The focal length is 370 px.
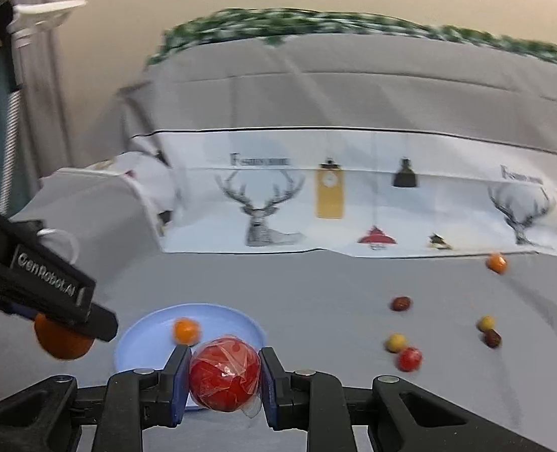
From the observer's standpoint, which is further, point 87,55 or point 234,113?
point 87,55

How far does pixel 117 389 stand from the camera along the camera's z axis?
77mm

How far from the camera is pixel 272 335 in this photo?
20.37 inches

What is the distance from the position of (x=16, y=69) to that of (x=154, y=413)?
968 mm

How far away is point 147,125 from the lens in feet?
2.770

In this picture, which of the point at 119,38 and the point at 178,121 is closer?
the point at 178,121

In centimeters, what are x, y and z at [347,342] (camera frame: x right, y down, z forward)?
(9.8, 15.8, 49.9)

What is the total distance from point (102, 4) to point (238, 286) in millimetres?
953

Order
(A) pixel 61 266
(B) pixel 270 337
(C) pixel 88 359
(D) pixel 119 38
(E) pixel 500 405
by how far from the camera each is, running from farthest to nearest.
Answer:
(D) pixel 119 38 > (B) pixel 270 337 > (C) pixel 88 359 > (E) pixel 500 405 > (A) pixel 61 266

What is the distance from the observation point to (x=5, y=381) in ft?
1.028

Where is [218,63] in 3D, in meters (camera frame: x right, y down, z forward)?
(-0.127, -0.379, 0.809)

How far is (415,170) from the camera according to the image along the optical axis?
77.0cm

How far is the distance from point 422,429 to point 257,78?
32.36 inches

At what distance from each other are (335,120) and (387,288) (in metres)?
0.372

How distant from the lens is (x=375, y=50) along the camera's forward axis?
29.70 inches

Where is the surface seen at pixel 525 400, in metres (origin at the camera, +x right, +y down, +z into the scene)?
(0.327, 0.207, 0.367)

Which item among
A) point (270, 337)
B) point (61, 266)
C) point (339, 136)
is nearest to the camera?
point (61, 266)

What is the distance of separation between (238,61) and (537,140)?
70.9 cm

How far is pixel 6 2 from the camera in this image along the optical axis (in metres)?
0.571

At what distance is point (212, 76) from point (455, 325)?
0.707 meters

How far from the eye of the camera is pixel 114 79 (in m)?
1.012

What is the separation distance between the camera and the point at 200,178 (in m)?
0.812

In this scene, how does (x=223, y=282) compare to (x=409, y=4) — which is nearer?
(x=223, y=282)
